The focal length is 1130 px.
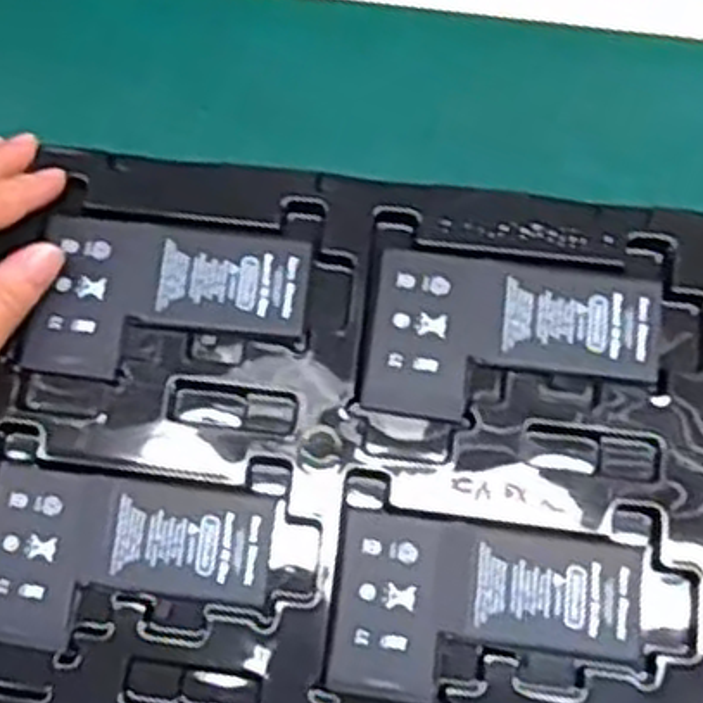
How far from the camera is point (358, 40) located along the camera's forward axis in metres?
0.47

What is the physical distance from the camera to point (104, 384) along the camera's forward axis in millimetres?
415

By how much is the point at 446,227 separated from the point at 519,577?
5.09 inches

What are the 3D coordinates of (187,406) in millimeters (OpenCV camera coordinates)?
(-61, 20, 414)

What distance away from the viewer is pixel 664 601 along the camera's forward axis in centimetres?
40.2

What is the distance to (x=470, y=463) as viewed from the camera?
0.41 metres

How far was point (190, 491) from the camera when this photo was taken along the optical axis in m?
0.41

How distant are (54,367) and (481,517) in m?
0.17

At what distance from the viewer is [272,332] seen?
0.42 metres

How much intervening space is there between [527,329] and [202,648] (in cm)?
16.4

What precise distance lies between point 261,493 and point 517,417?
9.6 cm

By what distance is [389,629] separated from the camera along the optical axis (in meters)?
0.40

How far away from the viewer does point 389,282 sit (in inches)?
16.74

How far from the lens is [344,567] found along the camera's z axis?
40.3 centimetres

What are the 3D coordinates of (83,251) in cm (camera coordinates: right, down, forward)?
(-10.3, -3.8, 42.4)

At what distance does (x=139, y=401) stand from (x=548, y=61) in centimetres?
21.8

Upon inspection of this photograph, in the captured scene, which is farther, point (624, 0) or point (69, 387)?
point (624, 0)

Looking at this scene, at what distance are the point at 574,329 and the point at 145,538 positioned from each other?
173 mm

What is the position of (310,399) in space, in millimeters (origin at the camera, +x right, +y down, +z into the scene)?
(-15, 17, 414)

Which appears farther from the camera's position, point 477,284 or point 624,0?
point 624,0
